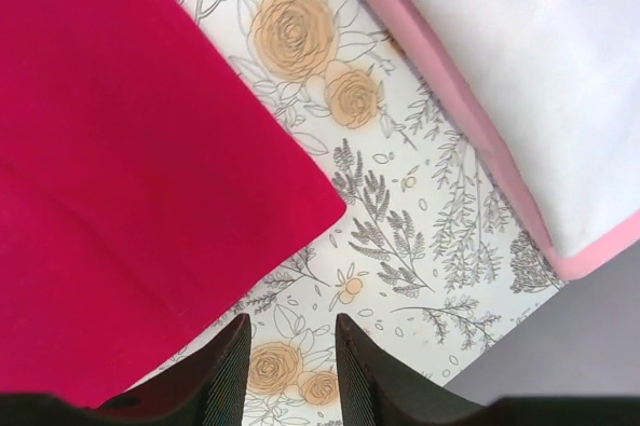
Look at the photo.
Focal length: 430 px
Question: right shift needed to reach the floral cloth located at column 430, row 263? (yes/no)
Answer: Yes

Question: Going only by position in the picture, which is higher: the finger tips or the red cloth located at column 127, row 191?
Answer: In the picture, the red cloth located at column 127, row 191 appears higher than the finger tips.

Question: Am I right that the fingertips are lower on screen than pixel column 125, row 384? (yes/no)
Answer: No.

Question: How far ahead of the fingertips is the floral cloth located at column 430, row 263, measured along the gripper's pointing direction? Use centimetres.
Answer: Estimated 8.6 cm.

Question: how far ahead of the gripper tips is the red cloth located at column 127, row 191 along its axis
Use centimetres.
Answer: 7.0 cm.

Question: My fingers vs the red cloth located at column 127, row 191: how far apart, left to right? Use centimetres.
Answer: Something like 7.6 cm left.

